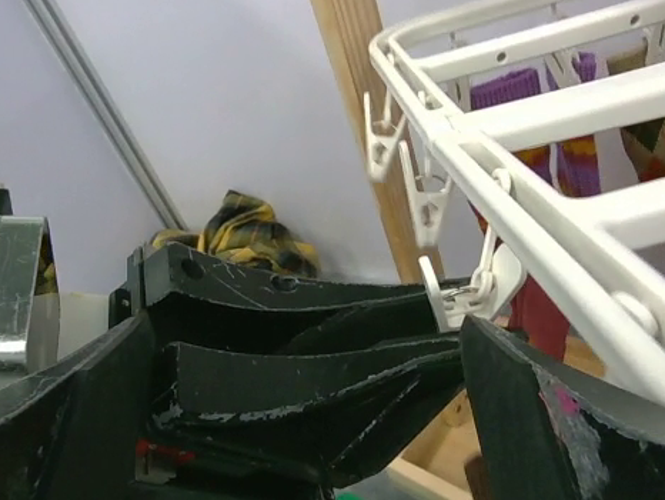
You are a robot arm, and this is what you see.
Which sits closer to the camera, the point at x=13, y=420 or the point at x=99, y=243, in this frame?
(1) the point at x=13, y=420
(2) the point at x=99, y=243
(1) the point at x=13, y=420
How far is the point at x=191, y=442 from where the picture was taken?
(1) 0.146 meters
(2) 0.317 meters
(3) 1.487 meters
(4) 0.687 meters
(1) 0.146 meters
Depth estimate for the point at x=44, y=112, please.
(1) 0.863 meters
(2) 1.466 meters
(3) 0.508 meters
(1) 0.863 meters
From the camera's viewpoint, is the point at x=291, y=83 closer in than the point at x=160, y=230?
(1) No
(2) Yes
(2) Yes
I want to know how far the point at x=191, y=442 is from the point at x=231, y=240.
(1) 0.754 meters
(2) 0.536 meters
(1) 0.754 meters
